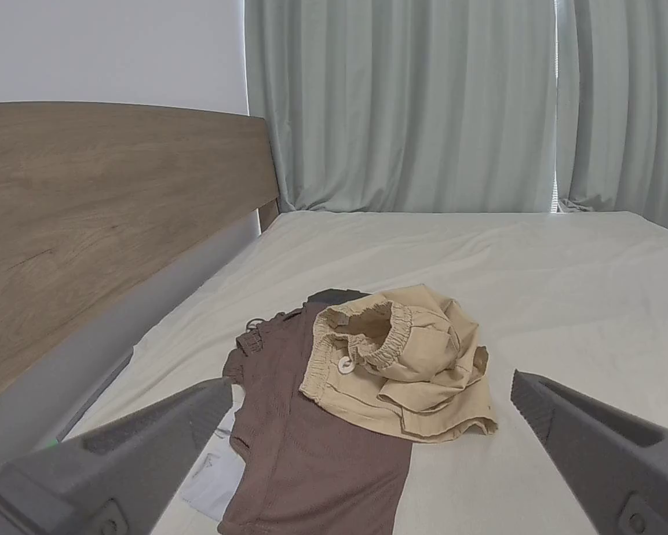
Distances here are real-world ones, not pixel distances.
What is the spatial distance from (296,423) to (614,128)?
6.075ft

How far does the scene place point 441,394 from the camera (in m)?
0.37

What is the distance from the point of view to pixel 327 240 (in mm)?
1086

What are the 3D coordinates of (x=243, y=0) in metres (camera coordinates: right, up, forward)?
(-0.473, 1.252, 1.087)

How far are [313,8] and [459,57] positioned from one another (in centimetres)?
71.0

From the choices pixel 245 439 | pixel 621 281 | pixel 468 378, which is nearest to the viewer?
pixel 245 439

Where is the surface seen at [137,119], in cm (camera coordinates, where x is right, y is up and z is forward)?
(-46.1, 32.3, 57.5)

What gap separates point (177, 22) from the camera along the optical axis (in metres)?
0.72

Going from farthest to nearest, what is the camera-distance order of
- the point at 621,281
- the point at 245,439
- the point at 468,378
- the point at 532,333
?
1. the point at 621,281
2. the point at 532,333
3. the point at 468,378
4. the point at 245,439

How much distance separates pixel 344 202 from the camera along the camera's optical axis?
1456 millimetres

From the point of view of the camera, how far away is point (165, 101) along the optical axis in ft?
2.44

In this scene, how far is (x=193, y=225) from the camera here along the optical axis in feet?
2.66

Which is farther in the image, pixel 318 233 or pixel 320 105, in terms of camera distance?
pixel 320 105

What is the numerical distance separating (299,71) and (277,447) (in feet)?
4.61

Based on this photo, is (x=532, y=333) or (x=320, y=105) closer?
(x=532, y=333)

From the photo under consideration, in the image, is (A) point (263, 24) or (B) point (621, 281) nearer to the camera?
(B) point (621, 281)

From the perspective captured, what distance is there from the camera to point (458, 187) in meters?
1.36

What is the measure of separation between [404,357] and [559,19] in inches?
66.90

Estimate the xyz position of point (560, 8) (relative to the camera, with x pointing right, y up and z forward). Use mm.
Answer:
(1068, 1221, 862)

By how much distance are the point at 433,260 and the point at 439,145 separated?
725mm

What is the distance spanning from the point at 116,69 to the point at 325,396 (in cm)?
82.7

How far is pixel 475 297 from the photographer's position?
663 mm

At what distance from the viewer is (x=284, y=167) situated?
1401 mm
